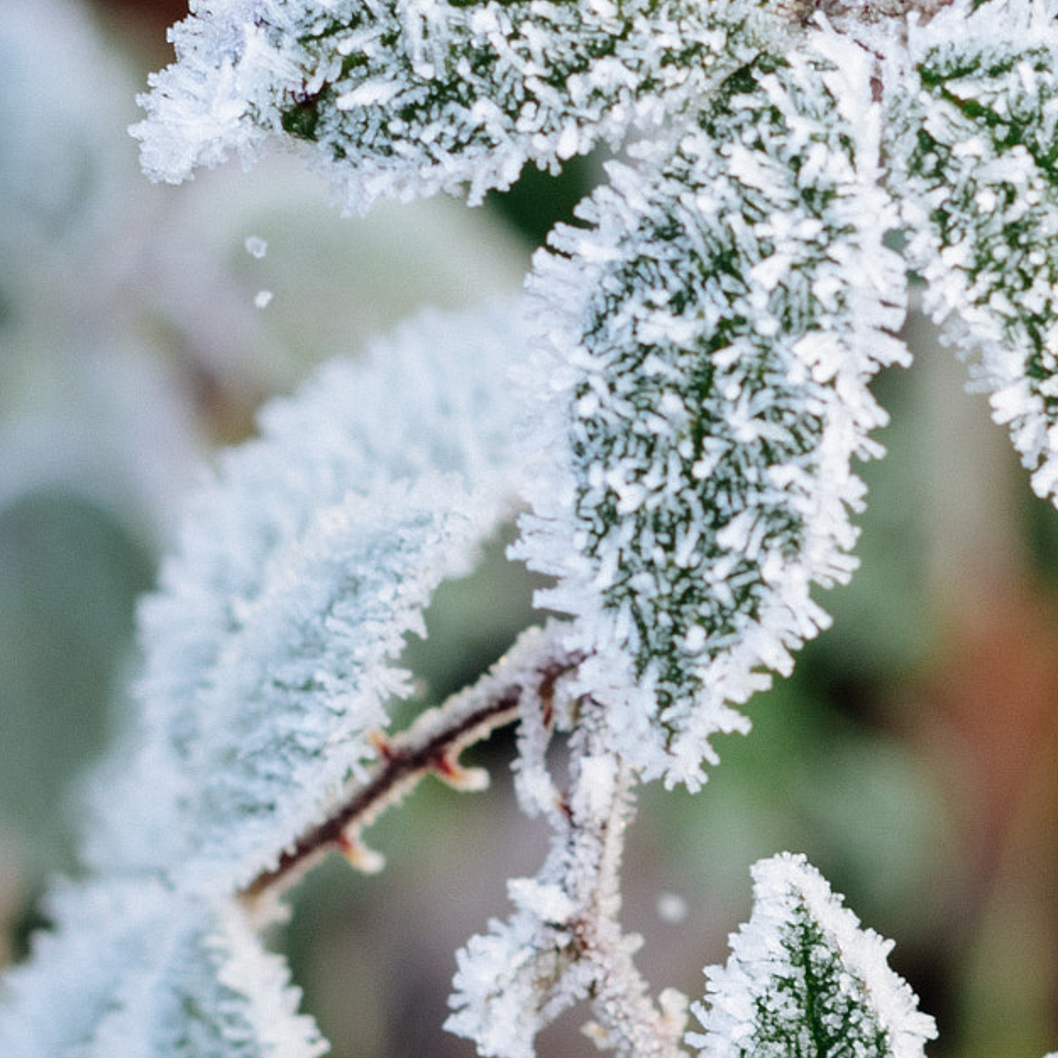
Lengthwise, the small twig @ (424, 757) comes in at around 2 cm.
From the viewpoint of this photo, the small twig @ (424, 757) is 18 cm away.
